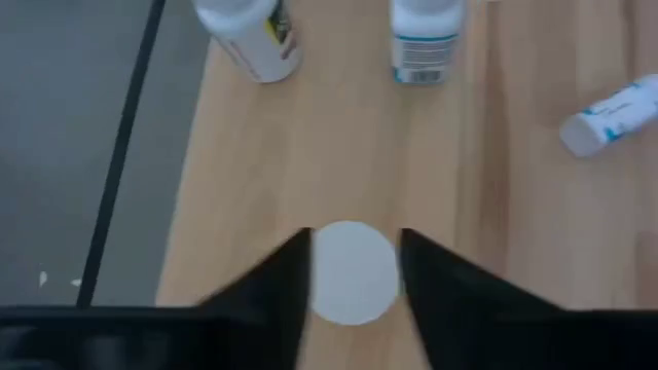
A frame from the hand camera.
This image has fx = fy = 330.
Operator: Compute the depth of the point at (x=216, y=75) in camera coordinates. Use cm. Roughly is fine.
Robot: It's roughly 26 cm from the lens.
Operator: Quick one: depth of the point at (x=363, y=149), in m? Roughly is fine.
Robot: Maybe 0.23 m.
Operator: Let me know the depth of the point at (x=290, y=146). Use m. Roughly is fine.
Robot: It's about 0.24 m away.
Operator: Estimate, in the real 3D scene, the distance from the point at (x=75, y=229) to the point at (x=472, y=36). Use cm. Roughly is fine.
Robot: Roughly 154 cm.
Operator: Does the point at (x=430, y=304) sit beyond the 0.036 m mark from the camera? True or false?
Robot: true
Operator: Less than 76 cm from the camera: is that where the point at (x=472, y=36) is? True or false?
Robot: true
